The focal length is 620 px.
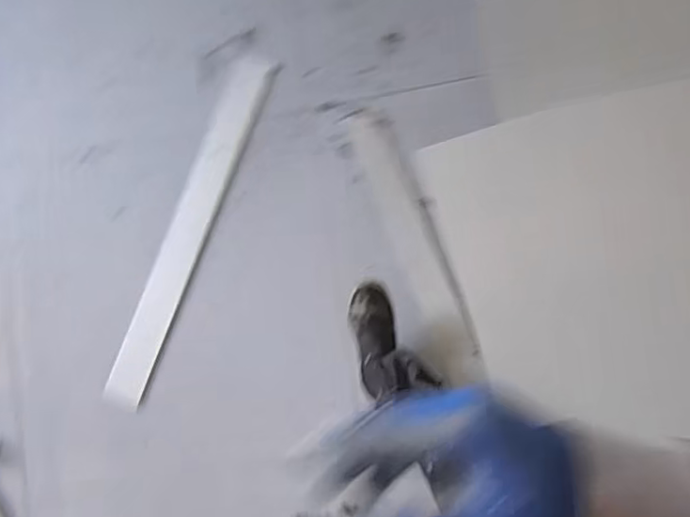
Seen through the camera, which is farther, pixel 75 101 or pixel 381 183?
pixel 75 101

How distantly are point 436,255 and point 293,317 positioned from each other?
1.171ft

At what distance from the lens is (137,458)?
4.644ft

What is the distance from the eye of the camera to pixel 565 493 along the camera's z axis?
0.293 m

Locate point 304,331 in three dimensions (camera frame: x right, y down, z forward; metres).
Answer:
(-0.094, 0.168, 1.430)

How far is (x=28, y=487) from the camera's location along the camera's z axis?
4.670ft

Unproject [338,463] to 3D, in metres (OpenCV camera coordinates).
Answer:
(-0.003, 0.112, 0.338)

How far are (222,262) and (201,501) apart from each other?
21.44 inches

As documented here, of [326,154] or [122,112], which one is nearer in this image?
[326,154]

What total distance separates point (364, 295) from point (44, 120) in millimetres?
964

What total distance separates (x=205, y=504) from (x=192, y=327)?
401mm

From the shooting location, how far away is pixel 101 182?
150.8cm

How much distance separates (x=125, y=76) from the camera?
5.192 feet

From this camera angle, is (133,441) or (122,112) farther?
(122,112)

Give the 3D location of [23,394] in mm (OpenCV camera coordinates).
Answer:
(-748, 315, 1439)

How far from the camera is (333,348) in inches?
56.35

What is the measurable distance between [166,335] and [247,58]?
0.667m

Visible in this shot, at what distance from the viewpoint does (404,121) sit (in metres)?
1.380

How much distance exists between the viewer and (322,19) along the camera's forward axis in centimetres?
143.3

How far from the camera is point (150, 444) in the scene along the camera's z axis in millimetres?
1421

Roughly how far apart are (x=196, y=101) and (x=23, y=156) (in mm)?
450
